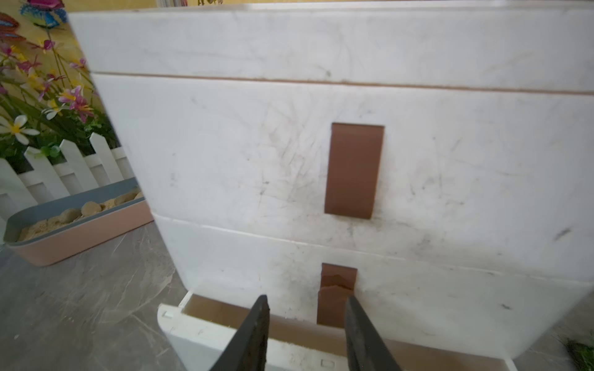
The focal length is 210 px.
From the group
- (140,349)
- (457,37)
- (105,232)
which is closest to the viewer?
(457,37)

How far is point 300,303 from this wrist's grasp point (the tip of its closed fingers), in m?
0.046

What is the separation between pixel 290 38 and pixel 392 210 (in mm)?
77

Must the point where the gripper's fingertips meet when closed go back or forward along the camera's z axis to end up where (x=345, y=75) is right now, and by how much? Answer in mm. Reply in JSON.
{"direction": "back", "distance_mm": 22}

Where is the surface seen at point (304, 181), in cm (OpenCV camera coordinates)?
(0.1, -0.2, 9.7)

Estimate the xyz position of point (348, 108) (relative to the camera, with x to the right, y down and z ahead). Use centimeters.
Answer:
(1.7, -2.8, 7.9)

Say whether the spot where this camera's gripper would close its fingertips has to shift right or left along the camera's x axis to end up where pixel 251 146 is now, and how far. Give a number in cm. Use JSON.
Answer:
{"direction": "left", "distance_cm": 2.3}

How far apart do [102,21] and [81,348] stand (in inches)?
10.70

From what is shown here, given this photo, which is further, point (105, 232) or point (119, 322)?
point (105, 232)

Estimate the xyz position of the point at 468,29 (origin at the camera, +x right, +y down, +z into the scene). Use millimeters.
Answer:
(51, -46, 65)

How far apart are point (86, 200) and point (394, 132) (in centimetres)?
44.6

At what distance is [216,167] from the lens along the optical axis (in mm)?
99

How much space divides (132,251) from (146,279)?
0.197 feet

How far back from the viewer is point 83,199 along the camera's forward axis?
323 millimetres

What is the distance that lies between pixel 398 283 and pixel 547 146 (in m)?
0.084

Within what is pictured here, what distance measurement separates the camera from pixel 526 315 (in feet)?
0.383

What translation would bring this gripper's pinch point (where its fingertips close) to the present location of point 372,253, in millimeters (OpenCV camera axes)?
(36, -18, 15)

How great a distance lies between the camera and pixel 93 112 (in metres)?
0.342

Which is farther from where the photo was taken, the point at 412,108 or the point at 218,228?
the point at 218,228

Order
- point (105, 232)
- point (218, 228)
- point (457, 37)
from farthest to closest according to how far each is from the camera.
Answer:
point (105, 232) > point (218, 228) > point (457, 37)

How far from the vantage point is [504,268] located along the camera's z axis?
0.104m

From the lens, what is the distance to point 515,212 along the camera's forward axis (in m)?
0.091

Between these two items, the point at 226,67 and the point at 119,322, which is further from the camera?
the point at 119,322

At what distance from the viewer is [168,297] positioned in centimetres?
24.1

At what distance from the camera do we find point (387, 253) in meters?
0.109

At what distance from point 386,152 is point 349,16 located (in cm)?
4.6

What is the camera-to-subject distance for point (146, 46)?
7.5 centimetres
